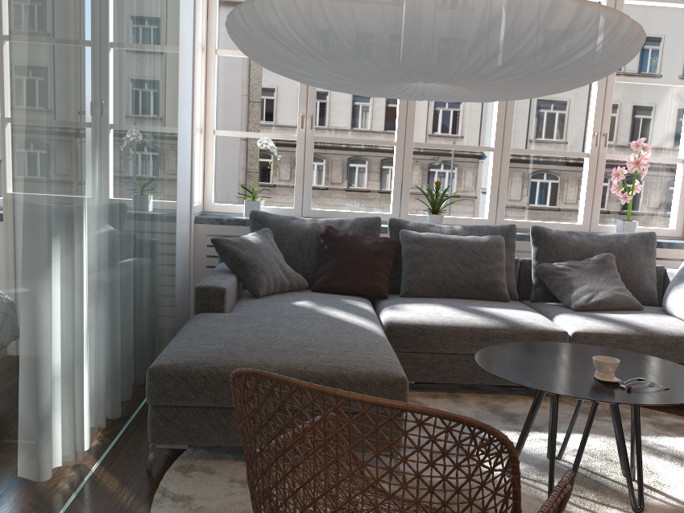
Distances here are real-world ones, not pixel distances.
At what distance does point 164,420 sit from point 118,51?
140cm

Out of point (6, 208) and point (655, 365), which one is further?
point (655, 365)

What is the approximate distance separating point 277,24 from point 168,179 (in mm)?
1783

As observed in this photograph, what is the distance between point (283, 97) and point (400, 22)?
6072cm

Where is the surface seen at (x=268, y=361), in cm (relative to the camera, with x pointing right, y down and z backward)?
(-27, 40, -266)

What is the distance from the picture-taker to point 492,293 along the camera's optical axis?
423cm

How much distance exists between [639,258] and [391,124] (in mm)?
55672

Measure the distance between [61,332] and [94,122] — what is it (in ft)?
2.46

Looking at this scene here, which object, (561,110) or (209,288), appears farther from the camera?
(561,110)

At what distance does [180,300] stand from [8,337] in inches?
96.3

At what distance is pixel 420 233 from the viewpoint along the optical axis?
4378 mm

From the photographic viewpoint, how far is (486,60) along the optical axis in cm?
216

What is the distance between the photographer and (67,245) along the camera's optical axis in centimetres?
225

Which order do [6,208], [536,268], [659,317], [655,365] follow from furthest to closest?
[536,268] → [659,317] → [655,365] → [6,208]

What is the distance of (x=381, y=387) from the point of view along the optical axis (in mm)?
2605

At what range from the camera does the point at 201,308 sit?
350 cm

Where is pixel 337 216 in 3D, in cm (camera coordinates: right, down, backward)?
(-3, -28, -504)

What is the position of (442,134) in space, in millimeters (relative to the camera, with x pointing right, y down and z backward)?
(8088, -9789, -57777)

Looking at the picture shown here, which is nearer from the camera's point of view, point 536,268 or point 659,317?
point 659,317

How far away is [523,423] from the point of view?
335 centimetres

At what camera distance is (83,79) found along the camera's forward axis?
7.74 ft

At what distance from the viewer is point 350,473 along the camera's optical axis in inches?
54.1

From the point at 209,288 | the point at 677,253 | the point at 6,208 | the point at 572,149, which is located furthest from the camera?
the point at 572,149
